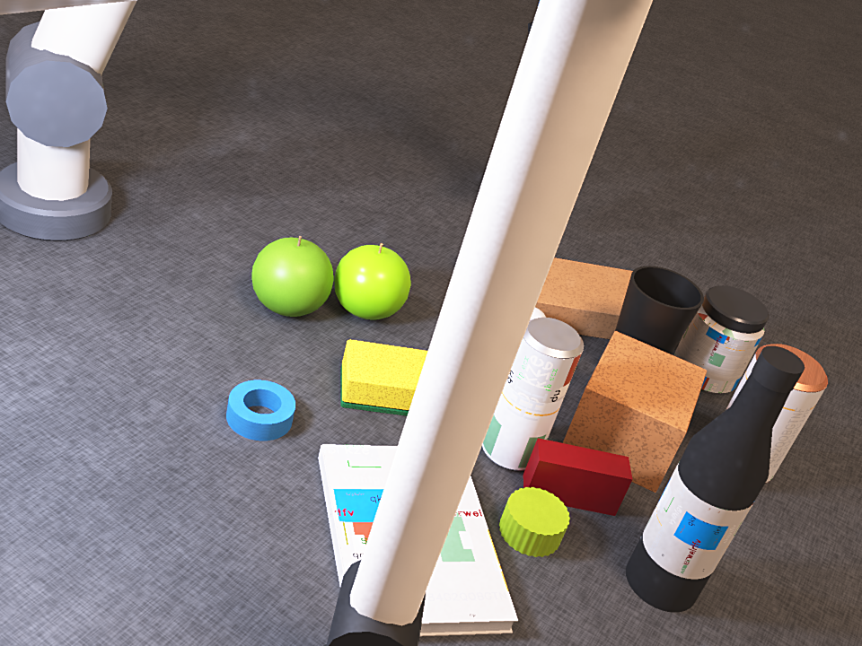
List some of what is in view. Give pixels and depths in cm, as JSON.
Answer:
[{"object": "box", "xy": [637, 407], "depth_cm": 86.6}]

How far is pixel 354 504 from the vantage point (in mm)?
779

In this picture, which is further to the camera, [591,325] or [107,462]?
[591,325]

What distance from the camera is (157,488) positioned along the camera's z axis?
76.6 cm

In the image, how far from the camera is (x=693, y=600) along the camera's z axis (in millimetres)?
787

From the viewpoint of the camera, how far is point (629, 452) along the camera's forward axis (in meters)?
0.89

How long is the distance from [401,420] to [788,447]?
13.91 inches

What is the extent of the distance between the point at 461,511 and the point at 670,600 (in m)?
0.17

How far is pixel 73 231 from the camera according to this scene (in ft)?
3.25

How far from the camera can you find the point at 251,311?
0.97m

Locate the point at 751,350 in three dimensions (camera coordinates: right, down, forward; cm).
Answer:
(32.3, 2.8, 101.3)

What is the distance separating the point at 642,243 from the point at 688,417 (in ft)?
1.50

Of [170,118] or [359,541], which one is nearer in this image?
[359,541]

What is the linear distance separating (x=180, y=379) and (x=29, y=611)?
0.26m

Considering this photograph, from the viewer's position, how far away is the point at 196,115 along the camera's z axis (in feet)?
4.22

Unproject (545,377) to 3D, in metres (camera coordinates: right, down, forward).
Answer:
(0.092, 0.044, 0.812)

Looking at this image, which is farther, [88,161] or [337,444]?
[88,161]

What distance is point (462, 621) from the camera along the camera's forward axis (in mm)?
712
